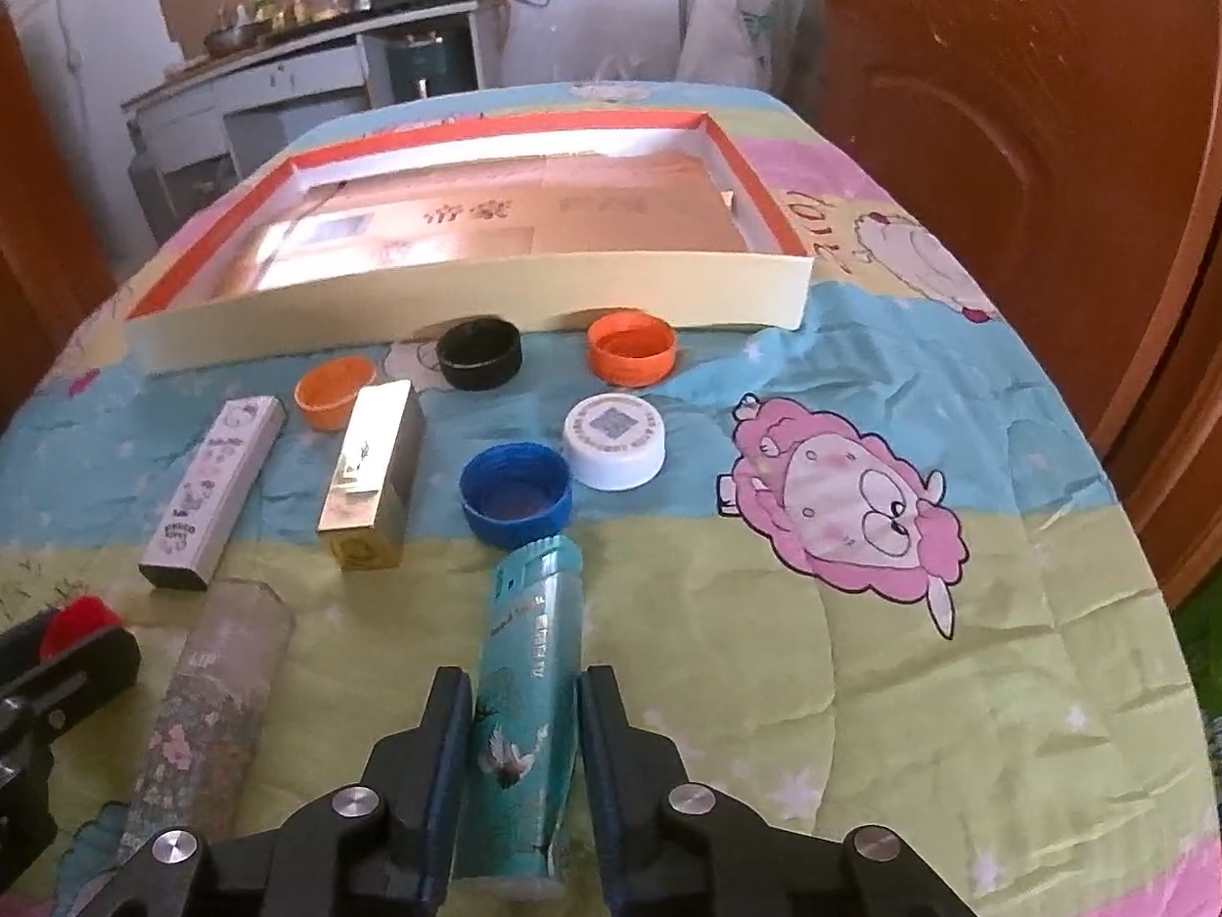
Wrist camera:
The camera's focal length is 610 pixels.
[request] If I poke the gold box near x=363, y=518 on its right side, will it slide toward the centre of the photo?
[reply] no
[request] Is there more horizontal room between the cartoon-print cloth near x=880, y=593 and the right edge of the photo than between it and the left edge?
[reply] no
